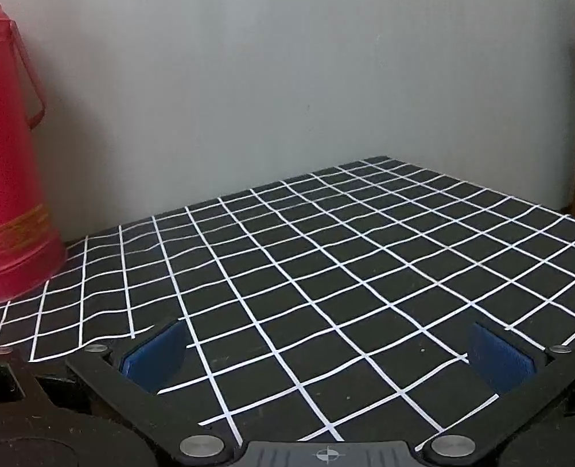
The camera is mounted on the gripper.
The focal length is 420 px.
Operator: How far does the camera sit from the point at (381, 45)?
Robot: 633 mm
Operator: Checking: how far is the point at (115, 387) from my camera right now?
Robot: 75 mm
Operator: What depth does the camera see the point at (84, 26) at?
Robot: 462 mm
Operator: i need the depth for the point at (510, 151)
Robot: 827 mm
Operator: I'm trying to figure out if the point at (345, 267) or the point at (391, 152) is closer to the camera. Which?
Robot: The point at (345, 267)
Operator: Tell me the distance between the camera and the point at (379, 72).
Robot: 648 mm
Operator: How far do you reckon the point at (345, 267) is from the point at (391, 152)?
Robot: 385 mm
